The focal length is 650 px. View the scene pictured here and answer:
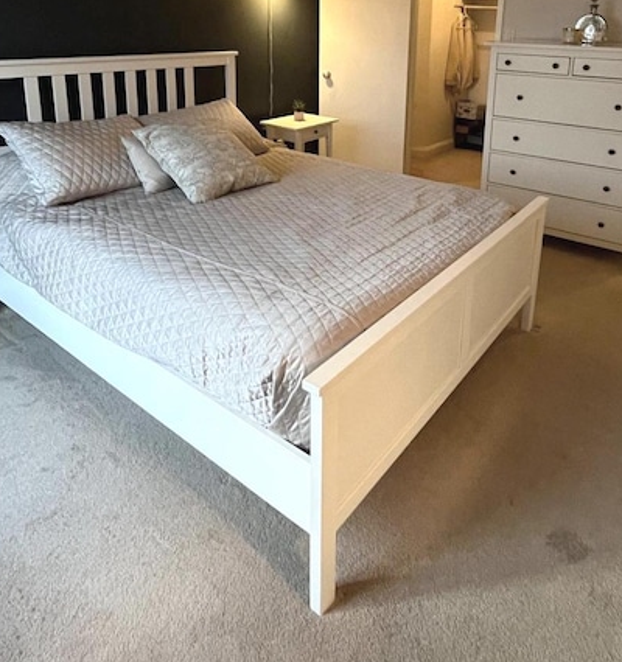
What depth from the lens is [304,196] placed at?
2.88 metres

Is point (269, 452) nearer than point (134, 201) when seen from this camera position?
Yes

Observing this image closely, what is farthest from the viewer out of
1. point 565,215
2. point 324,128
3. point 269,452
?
point 324,128

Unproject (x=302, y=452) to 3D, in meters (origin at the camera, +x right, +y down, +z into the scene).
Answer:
(-0.02, 0.30, 1.66)

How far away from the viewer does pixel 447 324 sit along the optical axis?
211cm

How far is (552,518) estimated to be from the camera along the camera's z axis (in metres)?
2.01

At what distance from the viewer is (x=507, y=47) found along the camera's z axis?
3.86m

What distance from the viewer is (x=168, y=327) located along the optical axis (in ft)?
6.40

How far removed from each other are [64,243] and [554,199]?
2.97 metres

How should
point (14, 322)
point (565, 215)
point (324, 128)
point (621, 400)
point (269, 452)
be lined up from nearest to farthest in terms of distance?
point (269, 452) < point (621, 400) < point (14, 322) < point (565, 215) < point (324, 128)

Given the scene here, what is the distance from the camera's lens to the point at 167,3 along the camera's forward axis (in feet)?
12.0

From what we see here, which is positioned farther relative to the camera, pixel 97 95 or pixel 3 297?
pixel 97 95

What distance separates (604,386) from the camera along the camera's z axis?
8.77 ft

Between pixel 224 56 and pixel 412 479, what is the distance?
291 centimetres

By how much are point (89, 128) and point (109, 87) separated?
53 cm

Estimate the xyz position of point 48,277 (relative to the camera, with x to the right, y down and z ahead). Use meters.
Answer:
(-0.94, -0.20, 2.44)

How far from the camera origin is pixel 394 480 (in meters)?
2.18

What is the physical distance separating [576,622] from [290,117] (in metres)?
3.88

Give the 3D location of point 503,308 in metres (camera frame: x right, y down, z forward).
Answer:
(0.81, -0.10, 2.69)

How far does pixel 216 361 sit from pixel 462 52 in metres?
5.96

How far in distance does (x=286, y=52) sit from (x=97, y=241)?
2.88 metres

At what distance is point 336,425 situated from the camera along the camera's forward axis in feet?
5.18

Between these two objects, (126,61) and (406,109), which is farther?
(406,109)
